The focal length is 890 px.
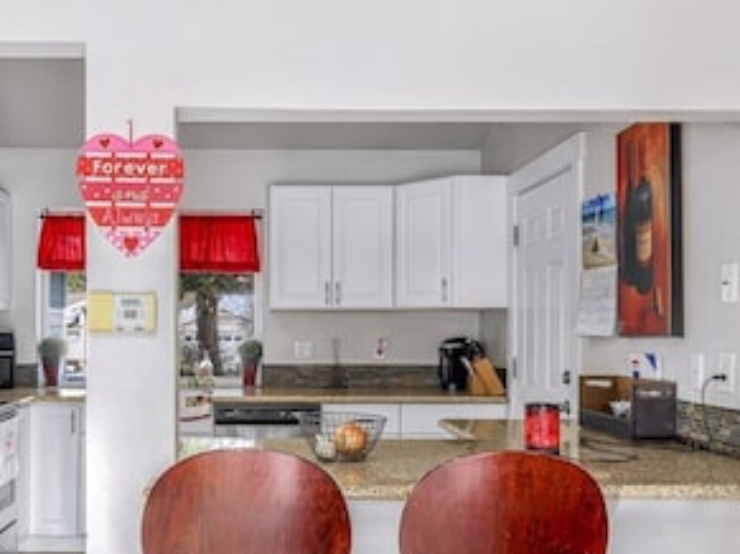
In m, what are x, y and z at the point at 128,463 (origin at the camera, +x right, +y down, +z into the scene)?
(-0.62, 0.48, 2.19)

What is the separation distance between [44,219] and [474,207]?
2.49m

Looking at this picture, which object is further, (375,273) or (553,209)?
(375,273)

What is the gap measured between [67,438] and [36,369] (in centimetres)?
75

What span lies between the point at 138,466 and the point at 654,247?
5.98 feet

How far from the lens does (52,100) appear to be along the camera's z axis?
471 cm

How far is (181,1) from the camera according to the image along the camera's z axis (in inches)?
89.8

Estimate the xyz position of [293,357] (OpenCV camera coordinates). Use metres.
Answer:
(-0.47, 0.49, 5.30)

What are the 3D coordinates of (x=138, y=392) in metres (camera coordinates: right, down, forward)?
(-0.60, 0.30, 2.21)

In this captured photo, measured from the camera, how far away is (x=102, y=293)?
2214 mm

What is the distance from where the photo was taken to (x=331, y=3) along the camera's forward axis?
2332 mm

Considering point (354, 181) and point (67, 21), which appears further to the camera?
point (354, 181)

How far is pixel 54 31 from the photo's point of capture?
224cm

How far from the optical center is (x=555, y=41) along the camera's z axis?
239 cm

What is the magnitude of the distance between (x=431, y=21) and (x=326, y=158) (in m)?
3.00

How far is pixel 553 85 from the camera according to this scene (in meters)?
2.38

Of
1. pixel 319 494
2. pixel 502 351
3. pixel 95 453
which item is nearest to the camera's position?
pixel 319 494

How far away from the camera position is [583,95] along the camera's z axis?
239 cm

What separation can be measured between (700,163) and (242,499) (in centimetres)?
186

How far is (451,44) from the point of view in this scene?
7.74 ft

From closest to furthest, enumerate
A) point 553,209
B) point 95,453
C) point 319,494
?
point 319,494 < point 95,453 < point 553,209

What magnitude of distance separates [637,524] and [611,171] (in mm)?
1558

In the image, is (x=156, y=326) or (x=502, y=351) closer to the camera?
(x=156, y=326)
